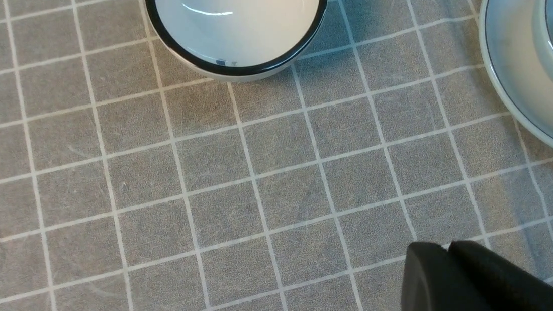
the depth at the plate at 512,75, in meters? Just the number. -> 0.326
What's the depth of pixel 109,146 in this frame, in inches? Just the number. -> 12.3
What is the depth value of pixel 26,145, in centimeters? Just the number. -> 30.9
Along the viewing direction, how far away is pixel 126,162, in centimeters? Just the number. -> 31.0
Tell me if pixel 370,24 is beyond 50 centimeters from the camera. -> nope
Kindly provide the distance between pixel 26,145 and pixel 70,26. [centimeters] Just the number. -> 9.1
